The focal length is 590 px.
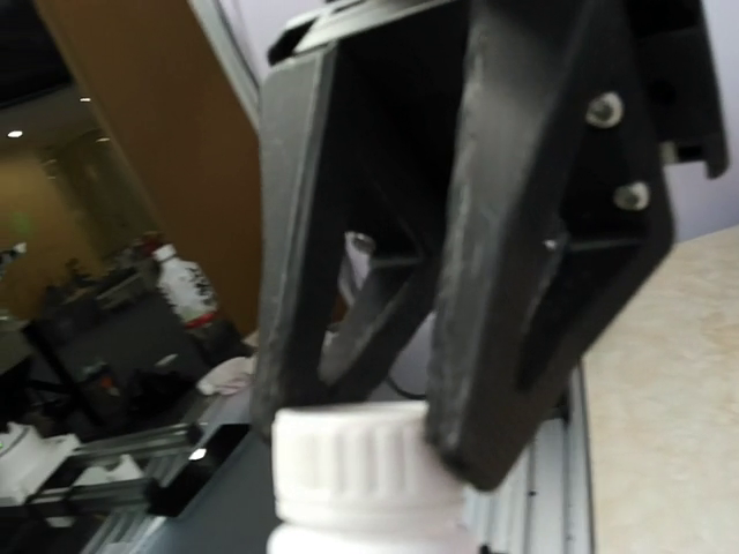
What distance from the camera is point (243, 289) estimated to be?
1.18m

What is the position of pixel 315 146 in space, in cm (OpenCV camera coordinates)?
(-0.9, -2.4, 10.6)

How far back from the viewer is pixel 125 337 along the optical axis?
133.34 inches

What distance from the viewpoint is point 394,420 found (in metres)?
0.08

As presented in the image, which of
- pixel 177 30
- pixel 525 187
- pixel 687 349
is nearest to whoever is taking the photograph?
pixel 525 187

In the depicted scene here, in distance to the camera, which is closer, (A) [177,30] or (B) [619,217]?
(B) [619,217]

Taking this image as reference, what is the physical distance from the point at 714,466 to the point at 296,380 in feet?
1.31

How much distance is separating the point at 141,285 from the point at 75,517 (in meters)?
3.36

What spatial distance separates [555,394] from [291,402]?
0.142 ft

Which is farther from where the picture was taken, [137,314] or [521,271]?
[137,314]

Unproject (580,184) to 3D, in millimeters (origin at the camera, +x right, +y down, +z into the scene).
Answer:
(40, -17, 105)

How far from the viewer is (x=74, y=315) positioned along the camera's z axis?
3.47m

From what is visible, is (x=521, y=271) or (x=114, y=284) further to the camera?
(x=114, y=284)

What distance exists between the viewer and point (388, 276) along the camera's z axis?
138 mm

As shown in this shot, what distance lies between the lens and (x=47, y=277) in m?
3.72

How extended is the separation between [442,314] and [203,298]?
2.881ft

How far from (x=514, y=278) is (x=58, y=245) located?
425.4cm

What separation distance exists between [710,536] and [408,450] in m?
0.36

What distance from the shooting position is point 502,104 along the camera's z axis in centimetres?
8.3

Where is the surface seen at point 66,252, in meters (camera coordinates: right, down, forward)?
(-2.038, -0.173, 3.785)

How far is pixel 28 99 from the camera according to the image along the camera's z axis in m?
3.74

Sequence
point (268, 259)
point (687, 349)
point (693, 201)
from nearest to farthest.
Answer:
point (268, 259) < point (687, 349) < point (693, 201)

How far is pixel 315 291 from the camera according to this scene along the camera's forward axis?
0.338ft
